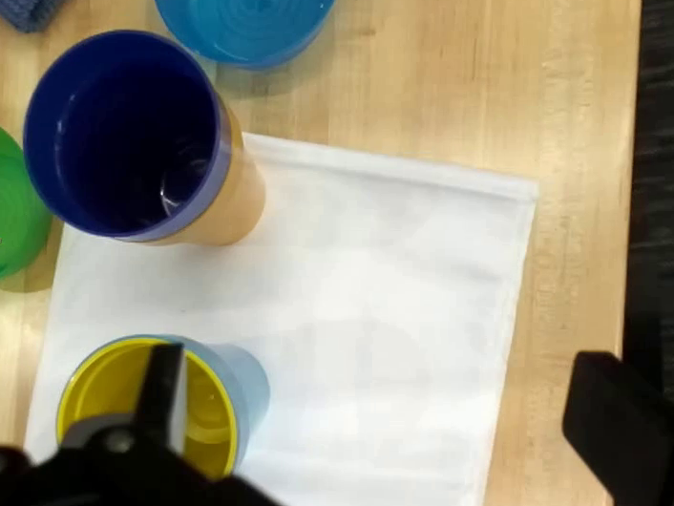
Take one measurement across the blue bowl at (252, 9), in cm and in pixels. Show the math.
True span ≈ 11.0 cm
Edge pixels: (158, 12), (329, 12)
Span in pixels = 329 - 158 = 171 px
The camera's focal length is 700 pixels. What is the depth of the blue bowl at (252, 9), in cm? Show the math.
Distance = focal length * true span / span in pixels = 700 * 11.0 / 171 = 45.0 cm
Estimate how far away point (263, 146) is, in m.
0.47
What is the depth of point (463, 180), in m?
0.44
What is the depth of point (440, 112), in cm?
44.6
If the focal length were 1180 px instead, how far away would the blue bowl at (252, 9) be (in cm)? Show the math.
Distance = focal length * true span / span in pixels = 1180 * 11.0 / 171 = 75.9 cm
